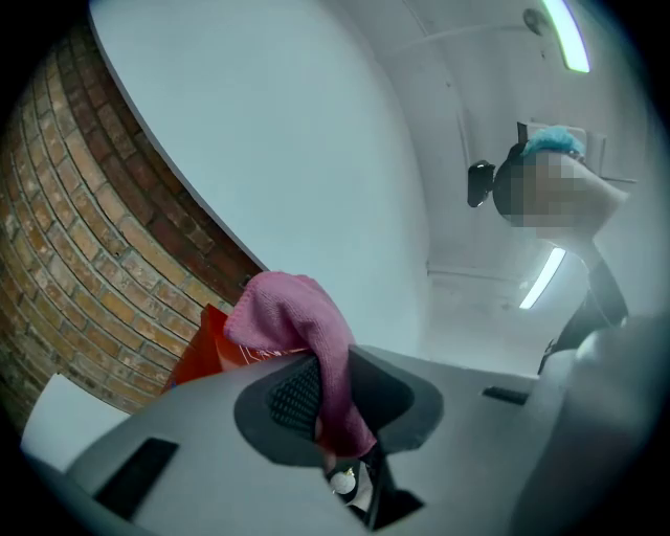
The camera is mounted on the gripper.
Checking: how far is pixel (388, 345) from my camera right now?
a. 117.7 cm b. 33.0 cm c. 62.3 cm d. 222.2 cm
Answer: a
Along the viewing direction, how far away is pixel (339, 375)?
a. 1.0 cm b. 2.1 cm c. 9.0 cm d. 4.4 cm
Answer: c
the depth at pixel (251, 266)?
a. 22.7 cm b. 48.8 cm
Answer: b
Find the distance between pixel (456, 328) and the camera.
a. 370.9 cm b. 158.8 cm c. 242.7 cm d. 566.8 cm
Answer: c
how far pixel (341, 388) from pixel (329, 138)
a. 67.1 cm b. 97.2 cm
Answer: a
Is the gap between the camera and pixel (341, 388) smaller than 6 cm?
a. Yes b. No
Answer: b
